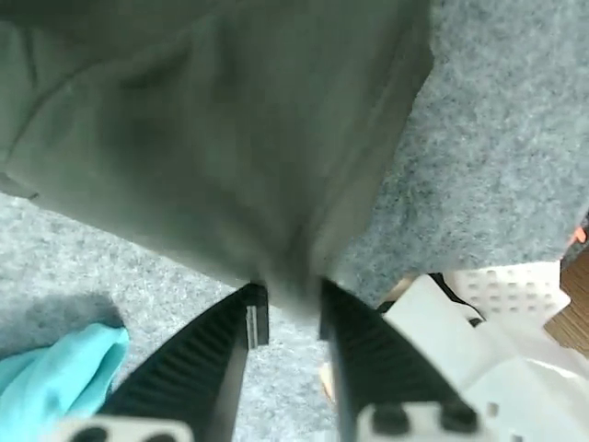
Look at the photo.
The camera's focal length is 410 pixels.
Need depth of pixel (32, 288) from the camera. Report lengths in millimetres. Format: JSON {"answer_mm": 158}
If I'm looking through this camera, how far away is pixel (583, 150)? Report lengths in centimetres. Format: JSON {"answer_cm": 18.2}
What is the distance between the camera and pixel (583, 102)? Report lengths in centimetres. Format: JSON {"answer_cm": 17.1}
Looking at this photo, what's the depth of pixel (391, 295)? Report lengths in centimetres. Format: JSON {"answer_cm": 18.5}
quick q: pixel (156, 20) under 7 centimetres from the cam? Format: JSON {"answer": false}
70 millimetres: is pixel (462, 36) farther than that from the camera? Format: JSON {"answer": true}
